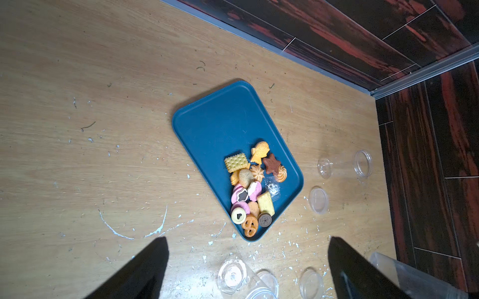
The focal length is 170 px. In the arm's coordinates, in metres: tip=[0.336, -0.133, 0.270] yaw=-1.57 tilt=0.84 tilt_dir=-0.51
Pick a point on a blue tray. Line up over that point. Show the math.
Blue tray: pixel (220, 126)
Where the gripper would land: (180, 211)
Error right in the picture ≈ 0.070 m
Error up in the picture ≈ 0.169 m
Picture right, in the arm's axes = (cos(yaw), sin(yaw)) = (cos(-1.57), sin(-1.57)) = (0.001, -1.000)
Picture up, in the arm's axes = (-sin(yaw), cos(yaw)) = (1.000, 0.001)
Move = error right × picture right + error up × picture up = 0.070 × (0.001, -1.000) + 0.169 × (1.000, 0.001) = (0.169, -0.070) m
Goal = tip + move = (0.336, -0.133) + (0.169, -0.070) = (0.505, -0.203) m
Distance to move = √(0.169² + (-0.070)²) = 0.183 m
Lined up before the move (within 0.02 m)? 0.183 ≥ 0.02, so no
